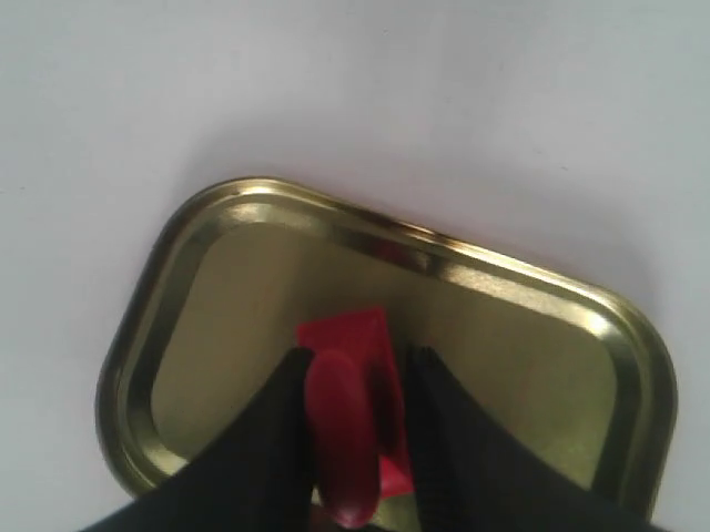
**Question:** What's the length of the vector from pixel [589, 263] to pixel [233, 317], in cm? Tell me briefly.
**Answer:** Straight-line distance, pixel [589, 263] to pixel [233, 317]: 9.6 cm.

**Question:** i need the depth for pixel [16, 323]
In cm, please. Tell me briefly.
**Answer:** In camera coordinates, pixel [16, 323] has a depth of 14.5 cm.

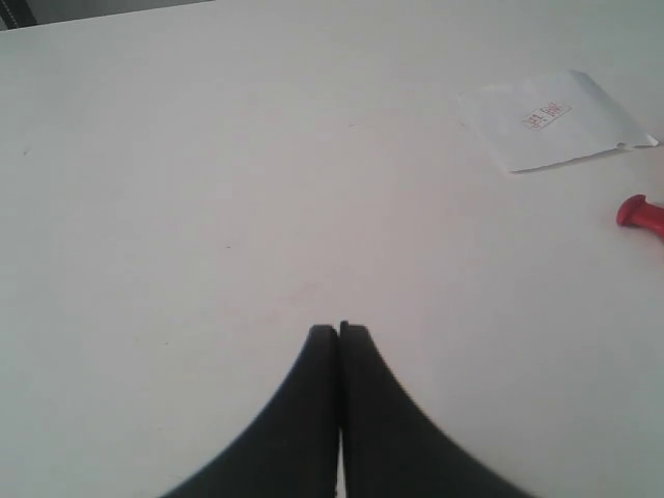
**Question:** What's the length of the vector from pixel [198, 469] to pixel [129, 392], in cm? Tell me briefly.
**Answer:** Straight-line distance, pixel [198, 469] to pixel [129, 392]: 5.8 cm.

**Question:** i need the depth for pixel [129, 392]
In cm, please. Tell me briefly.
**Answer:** In camera coordinates, pixel [129, 392] has a depth of 25.8 cm.

